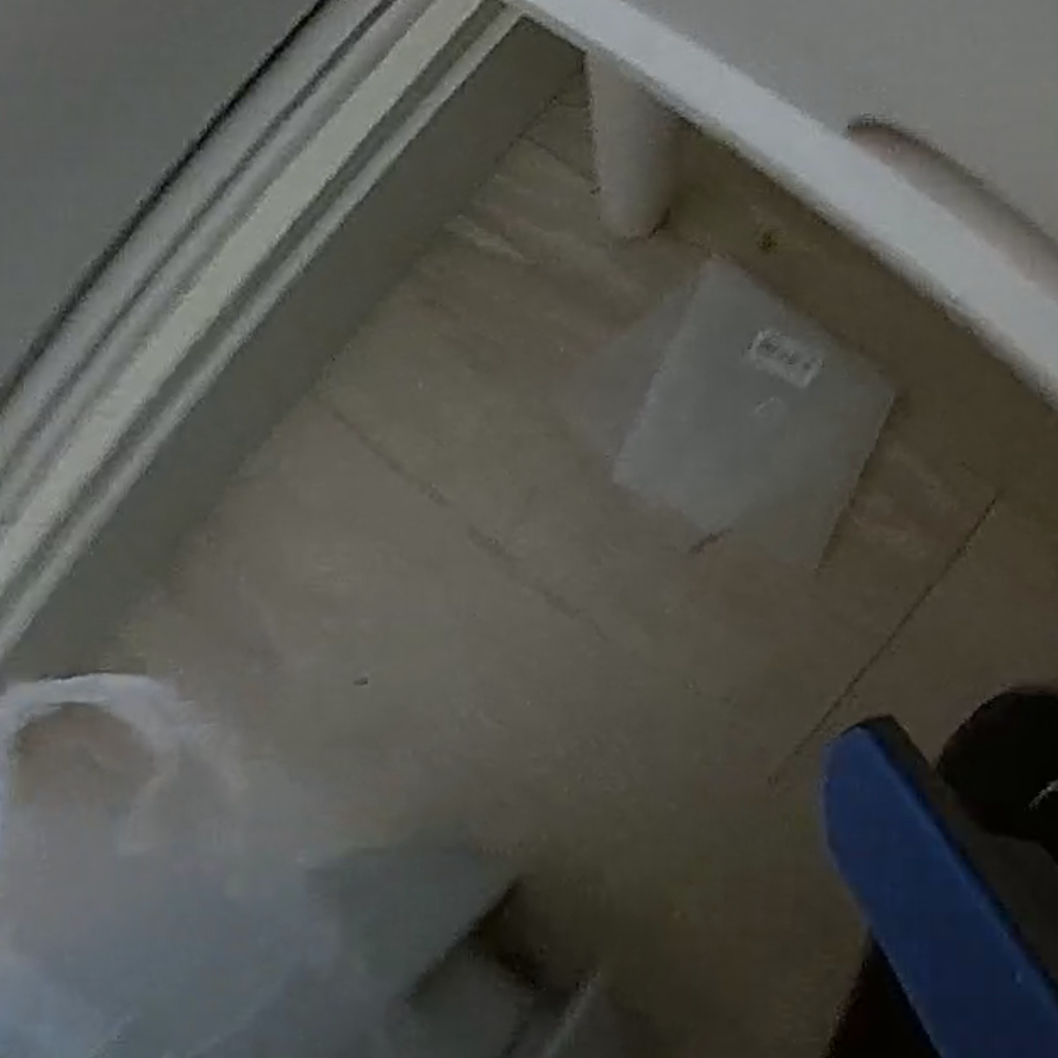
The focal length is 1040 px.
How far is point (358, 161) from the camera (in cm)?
46.9
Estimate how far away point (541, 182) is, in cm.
50.0
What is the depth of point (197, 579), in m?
0.520
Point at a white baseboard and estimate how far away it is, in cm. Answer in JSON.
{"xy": [399, 92], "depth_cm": 45.8}
